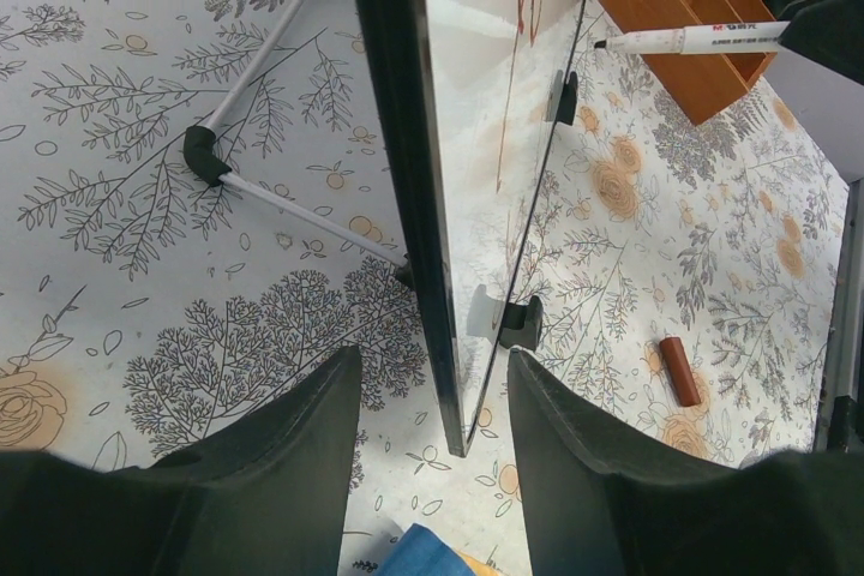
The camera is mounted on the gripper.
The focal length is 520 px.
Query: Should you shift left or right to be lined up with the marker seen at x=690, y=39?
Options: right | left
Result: right
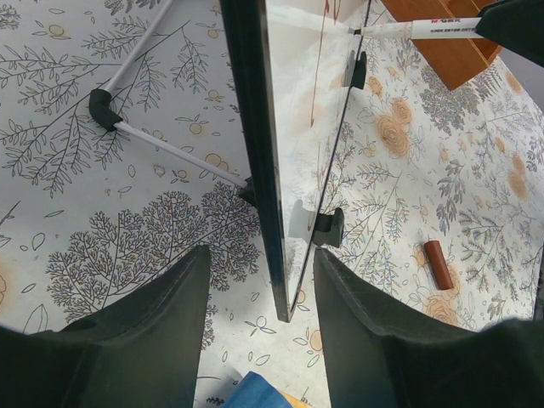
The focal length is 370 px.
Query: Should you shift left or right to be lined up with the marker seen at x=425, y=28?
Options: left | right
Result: right
